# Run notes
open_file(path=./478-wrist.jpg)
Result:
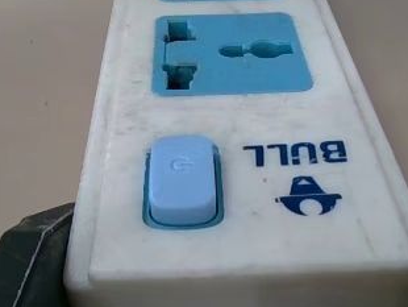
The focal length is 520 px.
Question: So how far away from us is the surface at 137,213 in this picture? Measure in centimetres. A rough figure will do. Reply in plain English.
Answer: 8 centimetres, roughly.

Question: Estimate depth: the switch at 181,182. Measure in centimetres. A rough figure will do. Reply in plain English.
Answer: That's 8 centimetres.

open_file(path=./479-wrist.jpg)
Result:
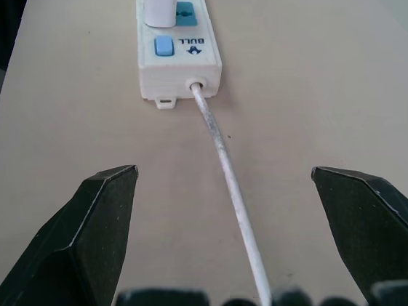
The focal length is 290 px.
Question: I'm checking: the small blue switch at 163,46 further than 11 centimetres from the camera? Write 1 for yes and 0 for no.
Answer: 1

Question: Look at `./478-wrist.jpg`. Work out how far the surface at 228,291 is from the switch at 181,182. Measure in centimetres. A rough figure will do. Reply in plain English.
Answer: They're about 2 centimetres apart.

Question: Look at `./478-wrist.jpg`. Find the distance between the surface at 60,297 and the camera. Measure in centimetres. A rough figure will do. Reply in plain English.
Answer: 7 centimetres.

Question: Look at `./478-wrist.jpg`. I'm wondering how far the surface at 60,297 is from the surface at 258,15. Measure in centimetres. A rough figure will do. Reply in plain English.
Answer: I get 8 centimetres.

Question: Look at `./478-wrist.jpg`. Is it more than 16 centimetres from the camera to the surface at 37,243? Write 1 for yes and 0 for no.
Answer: 0

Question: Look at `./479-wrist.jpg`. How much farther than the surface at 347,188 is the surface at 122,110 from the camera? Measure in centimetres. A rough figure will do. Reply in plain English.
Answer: Estimated 12 centimetres.

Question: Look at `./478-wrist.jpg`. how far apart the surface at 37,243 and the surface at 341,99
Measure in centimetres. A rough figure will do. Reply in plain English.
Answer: I get 6 centimetres.

